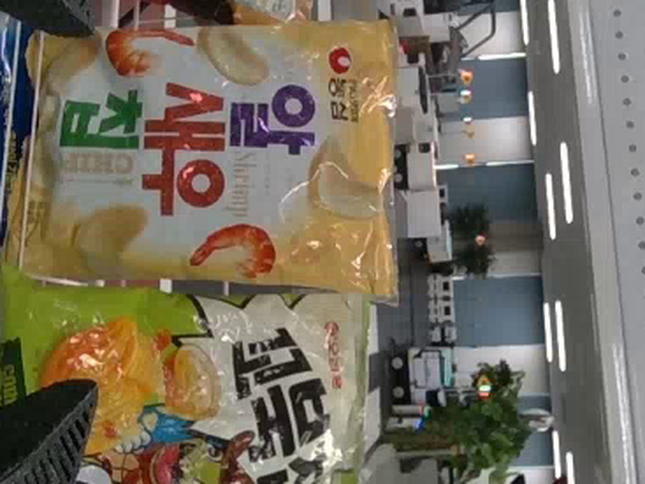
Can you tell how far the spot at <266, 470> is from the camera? ~41.6 cm
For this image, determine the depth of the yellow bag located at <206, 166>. ~42.0 cm
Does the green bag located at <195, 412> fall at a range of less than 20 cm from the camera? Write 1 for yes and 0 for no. 0
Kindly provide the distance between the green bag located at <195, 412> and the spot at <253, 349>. ~5.0 cm
